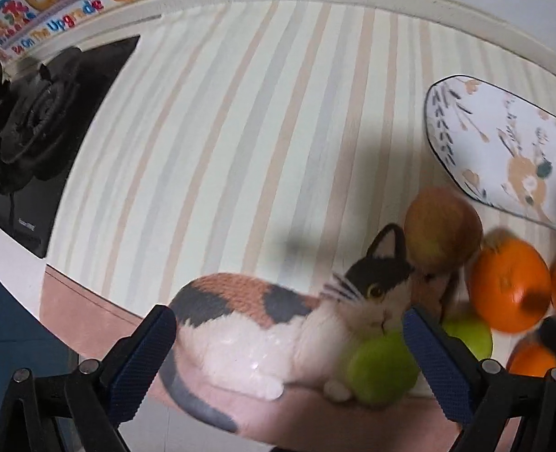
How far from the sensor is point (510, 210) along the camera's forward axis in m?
0.197

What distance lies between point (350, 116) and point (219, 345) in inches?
10.26

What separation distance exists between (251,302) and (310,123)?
7.29 inches

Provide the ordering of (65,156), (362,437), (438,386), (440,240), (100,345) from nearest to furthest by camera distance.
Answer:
(438,386) → (440,240) → (362,437) → (100,345) → (65,156)

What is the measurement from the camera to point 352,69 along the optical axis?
0.282 m

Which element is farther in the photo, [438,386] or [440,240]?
[440,240]

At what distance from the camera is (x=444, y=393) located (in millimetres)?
70

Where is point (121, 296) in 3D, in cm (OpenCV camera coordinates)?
(-17.2, 7.7, 26.7)

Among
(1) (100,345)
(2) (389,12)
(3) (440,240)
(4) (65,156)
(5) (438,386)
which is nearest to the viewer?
(5) (438,386)

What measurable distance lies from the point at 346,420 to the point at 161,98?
16.51 inches

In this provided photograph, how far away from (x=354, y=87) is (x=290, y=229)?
174 millimetres

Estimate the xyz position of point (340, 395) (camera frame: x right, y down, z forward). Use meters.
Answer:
(0.054, 0.151, 0.212)

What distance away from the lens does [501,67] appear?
253mm

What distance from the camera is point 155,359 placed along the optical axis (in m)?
0.092

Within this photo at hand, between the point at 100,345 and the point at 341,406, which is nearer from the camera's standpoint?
the point at 341,406

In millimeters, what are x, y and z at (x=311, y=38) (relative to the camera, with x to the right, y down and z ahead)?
(41, -243, 302)

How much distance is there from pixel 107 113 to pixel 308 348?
0.400m

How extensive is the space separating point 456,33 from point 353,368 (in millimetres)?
450

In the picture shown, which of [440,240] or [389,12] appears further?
[389,12]

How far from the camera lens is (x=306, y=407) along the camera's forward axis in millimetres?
214

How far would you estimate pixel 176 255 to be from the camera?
0.266m

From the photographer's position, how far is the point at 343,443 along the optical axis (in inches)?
7.86

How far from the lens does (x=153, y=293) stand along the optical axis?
0.261 m
